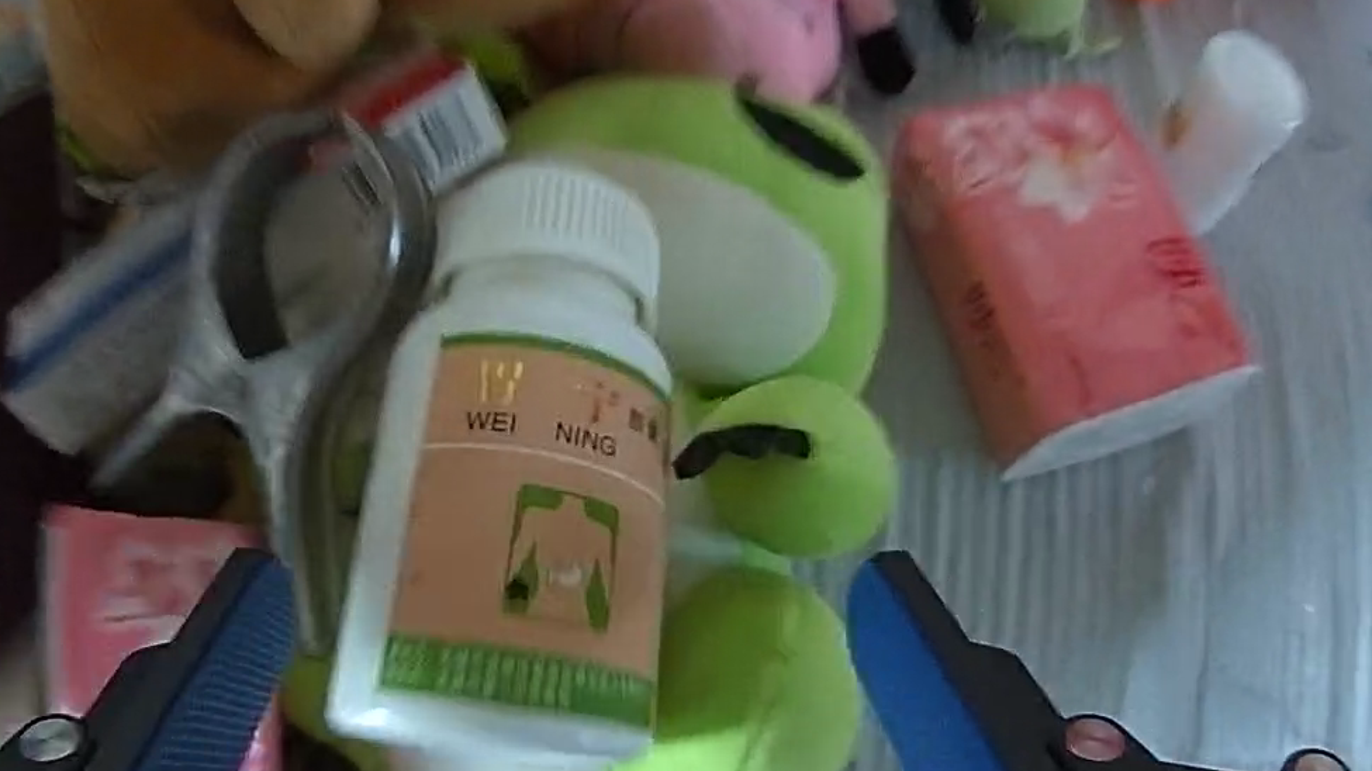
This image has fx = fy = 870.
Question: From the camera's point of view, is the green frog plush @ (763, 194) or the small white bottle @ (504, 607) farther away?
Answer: green frog plush

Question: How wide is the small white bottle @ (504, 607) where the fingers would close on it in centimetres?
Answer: 4.7

